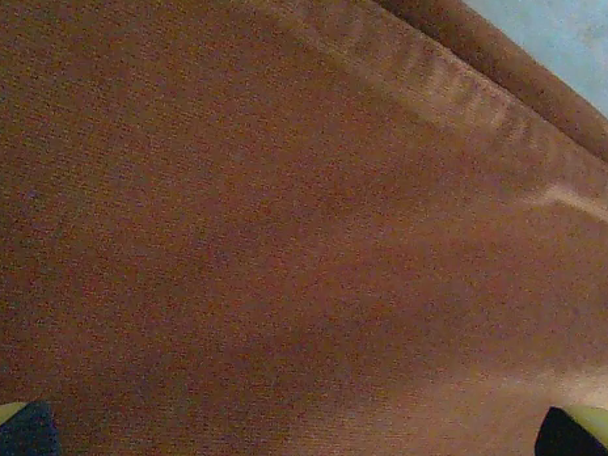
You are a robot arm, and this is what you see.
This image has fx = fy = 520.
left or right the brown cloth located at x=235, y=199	Left
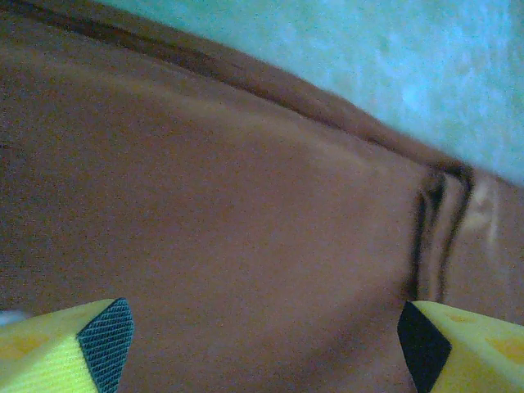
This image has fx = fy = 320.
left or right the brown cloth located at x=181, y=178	Left
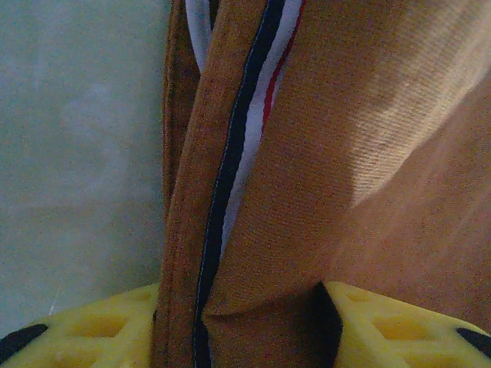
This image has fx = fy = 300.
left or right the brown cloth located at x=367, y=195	Right
